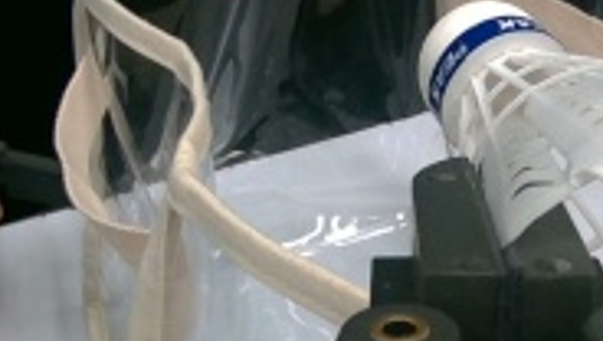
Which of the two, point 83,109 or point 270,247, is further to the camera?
point 83,109

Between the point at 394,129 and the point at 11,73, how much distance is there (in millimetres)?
564

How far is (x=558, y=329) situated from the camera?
0.079 meters

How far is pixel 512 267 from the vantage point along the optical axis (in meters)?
0.082

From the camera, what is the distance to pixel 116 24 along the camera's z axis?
26.3 cm

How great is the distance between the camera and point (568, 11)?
30.7 cm

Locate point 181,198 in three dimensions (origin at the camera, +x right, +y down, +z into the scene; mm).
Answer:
(-27, 7, 170)

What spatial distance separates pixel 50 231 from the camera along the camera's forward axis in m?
0.482

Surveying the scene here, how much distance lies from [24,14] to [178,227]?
0.793m

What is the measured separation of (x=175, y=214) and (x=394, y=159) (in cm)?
34.9

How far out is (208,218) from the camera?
164 millimetres

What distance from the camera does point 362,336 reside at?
0.075 meters

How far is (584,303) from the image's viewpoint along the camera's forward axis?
7.8 cm

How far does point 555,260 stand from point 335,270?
1.155 ft

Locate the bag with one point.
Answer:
[221, 119]

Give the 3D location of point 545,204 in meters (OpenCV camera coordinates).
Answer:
(0.033, 0.005, 0.093)
